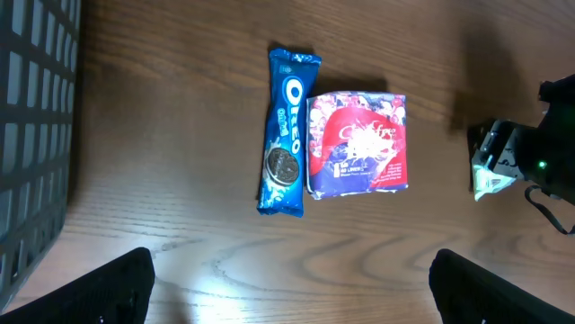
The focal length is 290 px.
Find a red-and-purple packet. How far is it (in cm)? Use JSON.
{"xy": [356, 120], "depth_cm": 33.7}
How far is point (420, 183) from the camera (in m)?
0.452
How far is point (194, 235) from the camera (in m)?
0.346
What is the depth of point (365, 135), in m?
0.339
